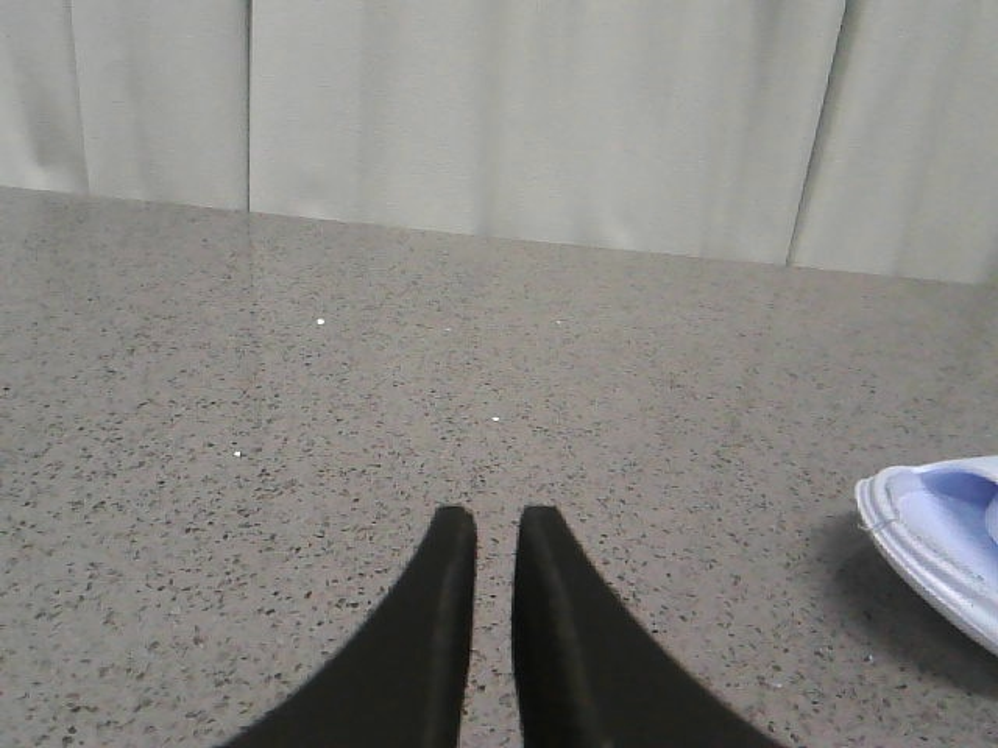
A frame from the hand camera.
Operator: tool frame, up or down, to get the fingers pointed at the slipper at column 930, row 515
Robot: Down
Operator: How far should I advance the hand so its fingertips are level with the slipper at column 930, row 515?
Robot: About 0.126 metres
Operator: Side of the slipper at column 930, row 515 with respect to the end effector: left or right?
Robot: Right
